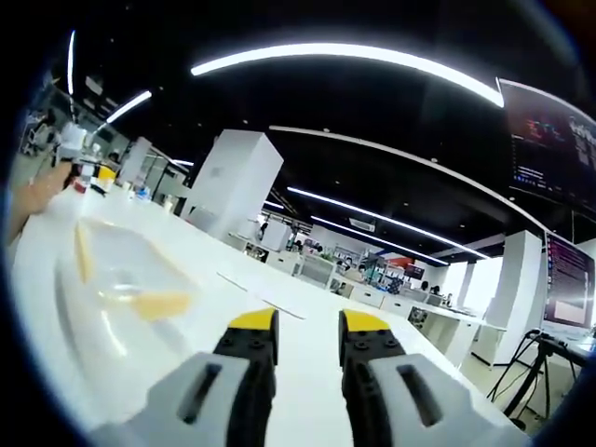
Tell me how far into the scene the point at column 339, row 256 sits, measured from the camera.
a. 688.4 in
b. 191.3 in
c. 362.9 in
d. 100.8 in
b.
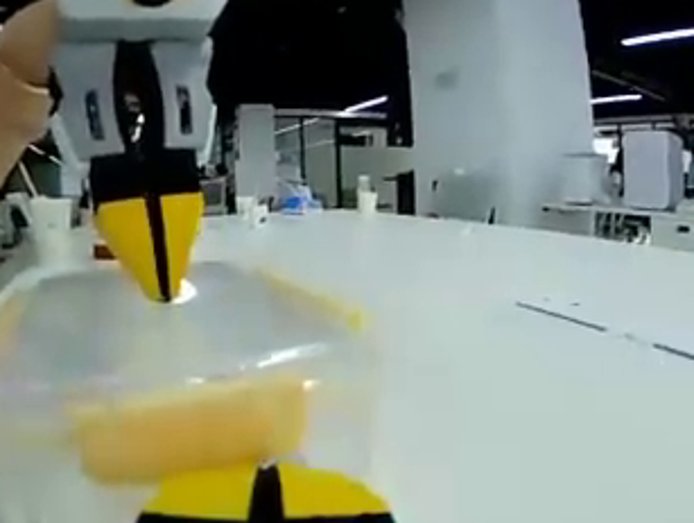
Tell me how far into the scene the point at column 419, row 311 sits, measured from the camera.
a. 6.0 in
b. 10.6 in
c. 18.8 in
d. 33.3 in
c.
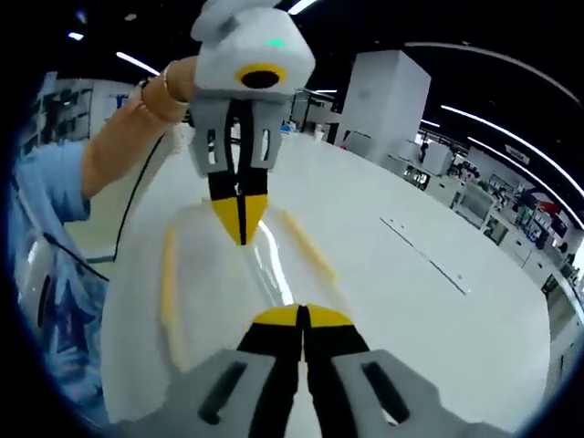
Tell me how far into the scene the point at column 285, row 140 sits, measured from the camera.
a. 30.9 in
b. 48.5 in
b.
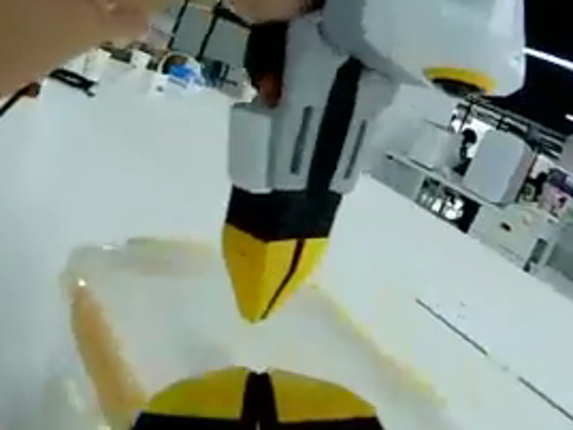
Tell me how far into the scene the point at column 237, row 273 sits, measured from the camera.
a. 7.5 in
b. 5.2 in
a.
